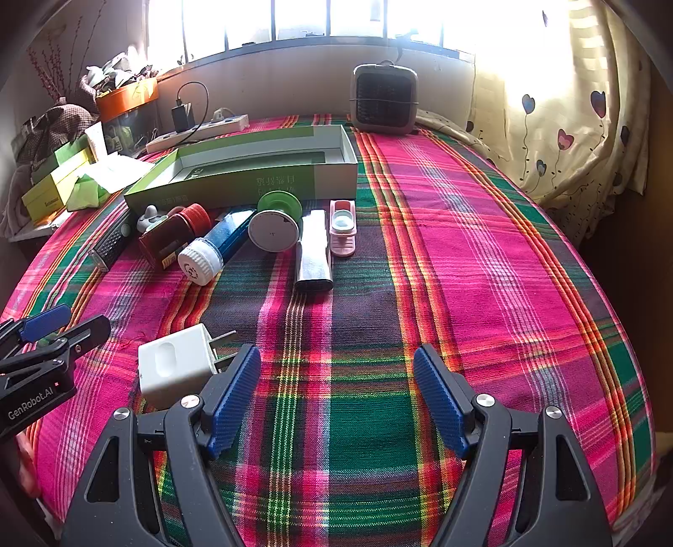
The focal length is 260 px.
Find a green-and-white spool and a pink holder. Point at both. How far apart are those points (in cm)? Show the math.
Green-and-white spool: at (274, 227), depth ≈ 16.2 cm
Pink holder: at (342, 209), depth ≈ 17.9 cm
Difference in the image plane ≈ 4.7 cm
Depth difference = 17.9 − 16.2 = 1.7 cm
Distance = √(difference in the image plane² + depth difference²) = √(4.7² + 1.7²) = 5.0 cm
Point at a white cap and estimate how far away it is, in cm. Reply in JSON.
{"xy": [200, 261], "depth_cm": 14.0}
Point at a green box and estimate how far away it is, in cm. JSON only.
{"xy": [314, 165], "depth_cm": 20.1}
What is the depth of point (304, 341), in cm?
12.9
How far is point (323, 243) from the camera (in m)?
0.169
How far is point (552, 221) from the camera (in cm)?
22.2
